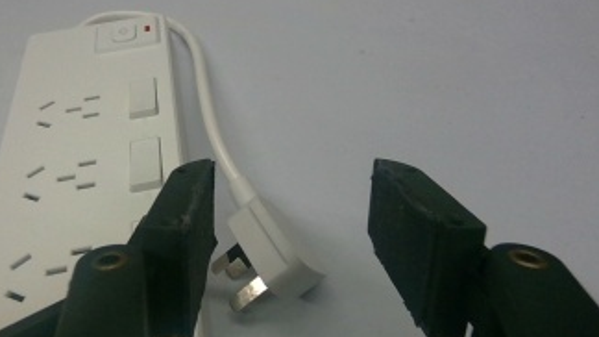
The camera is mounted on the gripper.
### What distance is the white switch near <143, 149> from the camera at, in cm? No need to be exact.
about 19 centimetres

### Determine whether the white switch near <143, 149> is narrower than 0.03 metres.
yes

